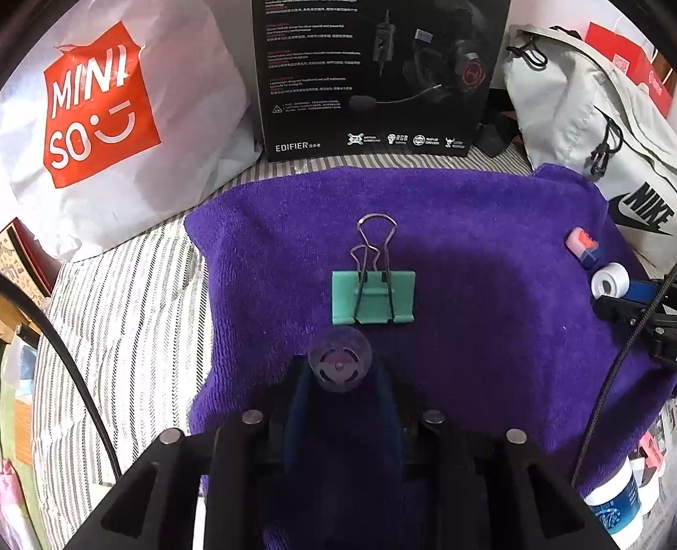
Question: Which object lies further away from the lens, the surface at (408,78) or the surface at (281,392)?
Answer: the surface at (408,78)

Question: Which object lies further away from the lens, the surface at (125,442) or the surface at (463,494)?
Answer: the surface at (125,442)

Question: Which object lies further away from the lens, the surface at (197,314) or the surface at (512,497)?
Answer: the surface at (197,314)

